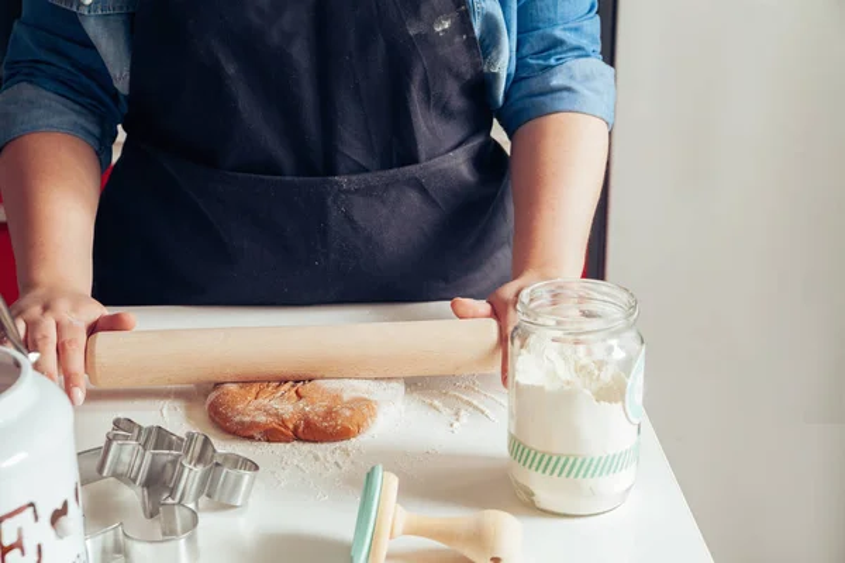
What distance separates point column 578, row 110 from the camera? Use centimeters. 133.4 centimeters
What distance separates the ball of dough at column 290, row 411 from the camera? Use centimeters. 108.2 centimeters
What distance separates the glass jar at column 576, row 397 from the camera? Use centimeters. 95.8 centimeters
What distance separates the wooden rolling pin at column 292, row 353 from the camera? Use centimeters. 112.9 centimeters
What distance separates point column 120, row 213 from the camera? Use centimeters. 141.1 centimeters
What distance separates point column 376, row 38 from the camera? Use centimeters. 129.6 centimeters
